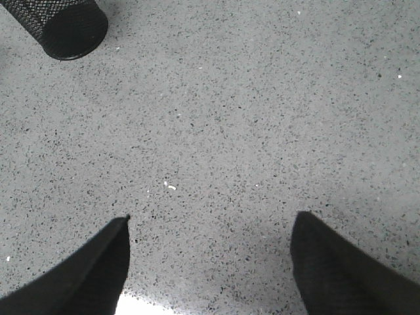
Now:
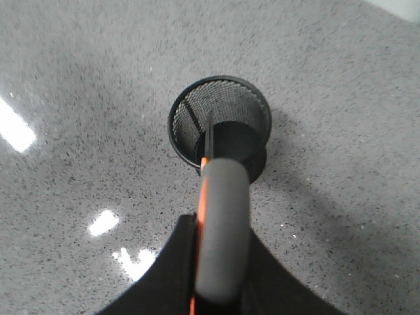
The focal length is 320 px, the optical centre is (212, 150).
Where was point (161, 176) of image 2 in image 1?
[18, 76]
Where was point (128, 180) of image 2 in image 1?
out of view
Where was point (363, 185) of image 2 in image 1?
[191, 8]
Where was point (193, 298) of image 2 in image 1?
on the gripper
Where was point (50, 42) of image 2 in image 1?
out of view
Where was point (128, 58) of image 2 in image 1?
out of view
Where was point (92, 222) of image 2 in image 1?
out of view
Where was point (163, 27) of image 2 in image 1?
out of view
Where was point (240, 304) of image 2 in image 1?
on the gripper
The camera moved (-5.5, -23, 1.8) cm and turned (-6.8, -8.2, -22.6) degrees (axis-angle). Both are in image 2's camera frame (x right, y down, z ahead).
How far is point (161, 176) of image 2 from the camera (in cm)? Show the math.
In image 1: (18, 76)
Lens distortion: small
With the camera's turn undone = (18, 76) rotated by (6.8, 8.2, 22.6) degrees = (116, -18)
Parallax in y = -18 − 176 = -194 px
Pixels from centre = -18 − 150 = -168 px
Depth = (focal length × move down − pixels from centre × move ahead) / parallax = (320 × (-23) − (-168) × 1.8) / (-194) = (-7360 − (-302.4)) / (-194) = -7057.6 / (-194) = 36.4 cm
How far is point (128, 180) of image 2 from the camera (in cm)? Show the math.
In image 1: out of view, so can't triangulate
Depth ≈ 37.0 cm
